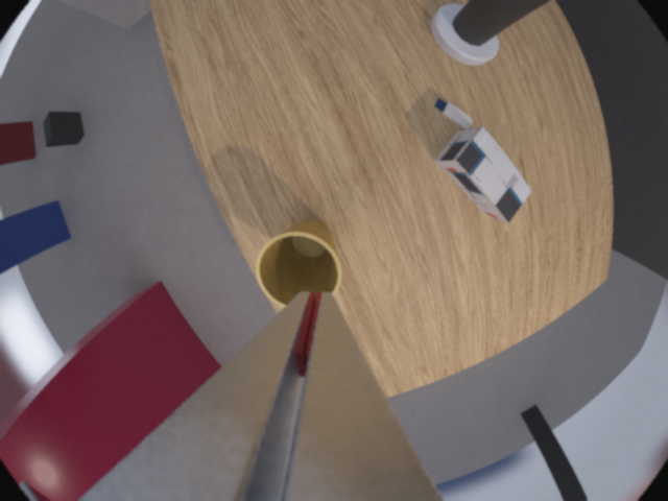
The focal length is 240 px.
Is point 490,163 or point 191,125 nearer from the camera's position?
point 490,163

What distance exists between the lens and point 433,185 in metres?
0.265

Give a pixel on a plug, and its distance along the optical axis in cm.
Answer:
(454,114), 22.8 cm

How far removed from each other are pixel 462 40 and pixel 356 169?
0.217 metres

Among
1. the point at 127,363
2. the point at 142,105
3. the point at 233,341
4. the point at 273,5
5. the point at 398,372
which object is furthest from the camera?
the point at 233,341

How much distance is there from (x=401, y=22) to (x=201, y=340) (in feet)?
5.380

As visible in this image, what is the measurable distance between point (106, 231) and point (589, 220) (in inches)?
80.53

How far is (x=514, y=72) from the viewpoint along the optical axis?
20.4 centimetres

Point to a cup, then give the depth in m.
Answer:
(299, 262), 0.275 m

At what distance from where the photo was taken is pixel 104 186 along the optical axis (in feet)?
3.170

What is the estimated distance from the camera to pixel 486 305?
320mm

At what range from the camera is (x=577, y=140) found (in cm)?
22.3

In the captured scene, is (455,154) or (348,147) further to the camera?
(348,147)

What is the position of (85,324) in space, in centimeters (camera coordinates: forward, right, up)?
(137.4, -236.0, -69.8)

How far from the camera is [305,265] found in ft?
0.901

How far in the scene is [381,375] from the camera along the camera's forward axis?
368mm

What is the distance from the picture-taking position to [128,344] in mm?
786

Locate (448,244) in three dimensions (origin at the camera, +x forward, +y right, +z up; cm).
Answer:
(29.0, 14.6, 0.7)

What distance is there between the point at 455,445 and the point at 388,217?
283.6 centimetres

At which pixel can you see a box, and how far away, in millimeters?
(484, 173), 201 millimeters
